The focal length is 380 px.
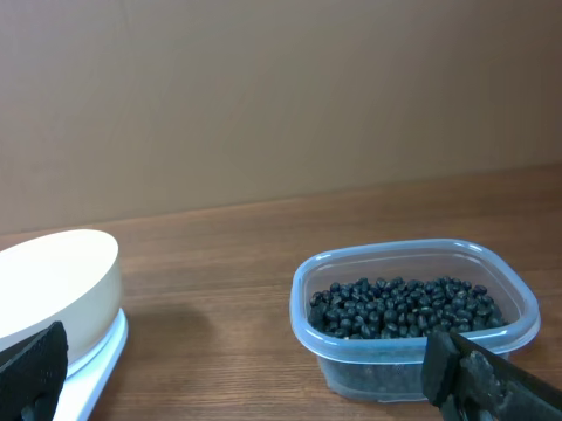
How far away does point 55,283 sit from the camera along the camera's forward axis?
1.279 feet

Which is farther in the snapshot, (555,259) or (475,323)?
(555,259)

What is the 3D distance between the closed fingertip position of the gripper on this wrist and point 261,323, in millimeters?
293

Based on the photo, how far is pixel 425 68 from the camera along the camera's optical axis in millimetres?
548

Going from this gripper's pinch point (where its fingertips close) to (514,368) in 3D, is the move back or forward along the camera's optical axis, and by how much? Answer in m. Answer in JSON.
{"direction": "back", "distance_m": 0.018}

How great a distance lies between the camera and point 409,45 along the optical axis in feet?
1.751

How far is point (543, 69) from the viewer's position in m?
0.547

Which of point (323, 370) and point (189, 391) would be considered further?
point (189, 391)

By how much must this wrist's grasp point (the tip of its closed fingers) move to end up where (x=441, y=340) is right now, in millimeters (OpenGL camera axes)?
(46, 3, 0)

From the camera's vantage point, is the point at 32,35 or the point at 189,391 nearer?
the point at 189,391

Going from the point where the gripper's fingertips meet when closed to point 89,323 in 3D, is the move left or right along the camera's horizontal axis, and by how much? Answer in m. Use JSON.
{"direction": "left", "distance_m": 0.149}

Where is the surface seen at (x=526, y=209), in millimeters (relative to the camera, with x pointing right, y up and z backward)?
(305, 1, -497)

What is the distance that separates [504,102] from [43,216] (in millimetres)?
780

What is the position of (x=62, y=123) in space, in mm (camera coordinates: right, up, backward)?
(-355, 142, -587)

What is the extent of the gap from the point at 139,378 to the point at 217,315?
9.7cm

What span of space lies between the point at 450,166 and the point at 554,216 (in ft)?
0.553

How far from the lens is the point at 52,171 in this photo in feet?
2.047

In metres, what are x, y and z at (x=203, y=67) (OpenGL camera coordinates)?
(-0.115, 0.210, -0.548)

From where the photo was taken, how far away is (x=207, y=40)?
53.2 centimetres

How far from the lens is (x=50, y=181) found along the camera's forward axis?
2.076 ft

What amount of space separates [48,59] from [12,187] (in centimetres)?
24.7

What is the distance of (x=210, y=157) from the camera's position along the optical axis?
0.610 metres

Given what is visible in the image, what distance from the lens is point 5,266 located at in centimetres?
36.6

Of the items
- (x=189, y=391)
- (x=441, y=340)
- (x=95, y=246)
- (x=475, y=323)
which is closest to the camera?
(x=441, y=340)

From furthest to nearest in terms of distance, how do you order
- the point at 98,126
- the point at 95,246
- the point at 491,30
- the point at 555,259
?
the point at 98,126 > the point at 491,30 > the point at 555,259 > the point at 95,246

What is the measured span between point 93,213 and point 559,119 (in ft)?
2.484

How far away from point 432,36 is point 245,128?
0.289m
